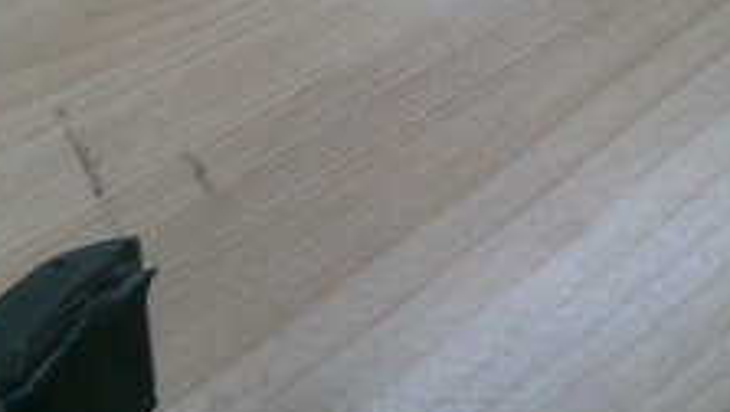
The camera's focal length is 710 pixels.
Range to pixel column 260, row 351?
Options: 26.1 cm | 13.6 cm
13.6 cm
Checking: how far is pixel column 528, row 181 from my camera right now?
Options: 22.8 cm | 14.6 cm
14.6 cm
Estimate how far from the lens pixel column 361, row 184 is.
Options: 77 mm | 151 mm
151 mm
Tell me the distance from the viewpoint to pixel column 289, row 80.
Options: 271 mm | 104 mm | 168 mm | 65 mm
168 mm
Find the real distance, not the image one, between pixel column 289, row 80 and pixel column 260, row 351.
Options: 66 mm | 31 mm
66 mm
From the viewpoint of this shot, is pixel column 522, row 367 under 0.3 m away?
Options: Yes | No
Yes
